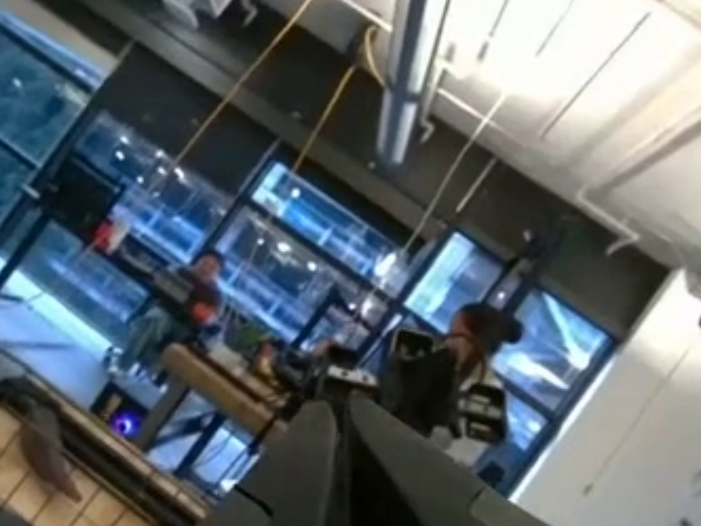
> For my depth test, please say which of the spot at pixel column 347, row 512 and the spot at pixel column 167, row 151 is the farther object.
The spot at pixel column 167, row 151
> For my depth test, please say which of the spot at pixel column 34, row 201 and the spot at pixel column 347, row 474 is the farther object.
The spot at pixel column 34, row 201
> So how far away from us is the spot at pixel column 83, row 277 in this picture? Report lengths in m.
Approx. 4.53 metres
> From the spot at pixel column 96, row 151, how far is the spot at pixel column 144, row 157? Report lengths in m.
Approx. 0.35 metres
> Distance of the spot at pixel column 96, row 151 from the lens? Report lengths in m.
Approx. 4.63 metres
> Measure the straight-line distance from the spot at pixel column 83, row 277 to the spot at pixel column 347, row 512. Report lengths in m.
Approx. 4.80 metres
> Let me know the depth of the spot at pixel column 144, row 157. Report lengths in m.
Approx. 4.62 metres
